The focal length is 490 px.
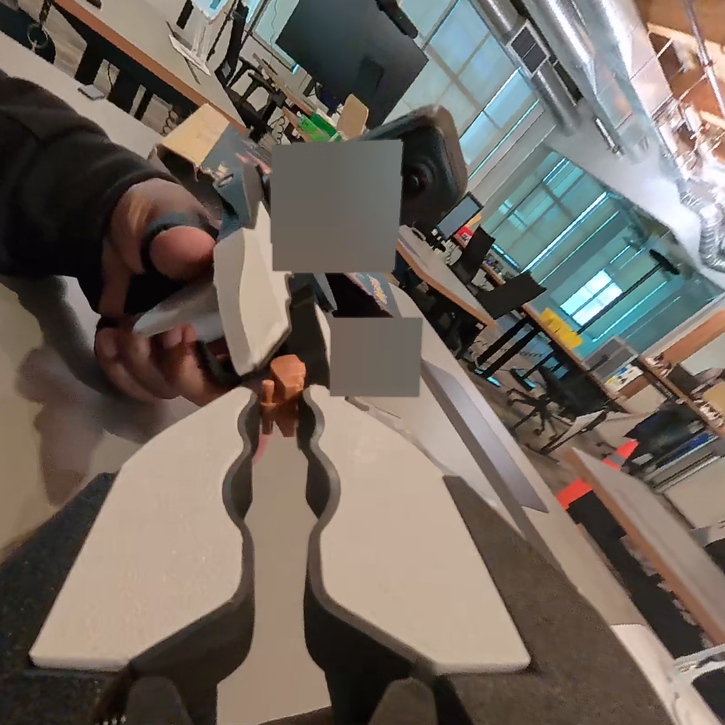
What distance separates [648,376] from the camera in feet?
17.422

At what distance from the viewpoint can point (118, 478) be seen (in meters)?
0.084

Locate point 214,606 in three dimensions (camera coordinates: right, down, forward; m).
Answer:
(-0.021, 0.035, 0.063)

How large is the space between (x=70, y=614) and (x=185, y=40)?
2803 millimetres

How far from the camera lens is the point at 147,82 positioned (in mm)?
1604

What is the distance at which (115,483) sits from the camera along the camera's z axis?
8.3cm

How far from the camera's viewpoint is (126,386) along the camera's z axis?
23.9cm

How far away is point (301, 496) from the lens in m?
0.305

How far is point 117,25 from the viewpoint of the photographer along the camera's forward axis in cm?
152.0

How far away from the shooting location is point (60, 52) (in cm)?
310.7

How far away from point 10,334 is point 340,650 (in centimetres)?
25.0

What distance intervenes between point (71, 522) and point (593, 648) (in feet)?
0.264

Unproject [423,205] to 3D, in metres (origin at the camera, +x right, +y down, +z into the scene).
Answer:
(0.024, -0.072, 0.256)

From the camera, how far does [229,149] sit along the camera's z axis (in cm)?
50.4

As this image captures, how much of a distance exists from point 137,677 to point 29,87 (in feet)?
1.037

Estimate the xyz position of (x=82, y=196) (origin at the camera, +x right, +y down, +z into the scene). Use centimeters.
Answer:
(-14.6, -8.4, 24.6)
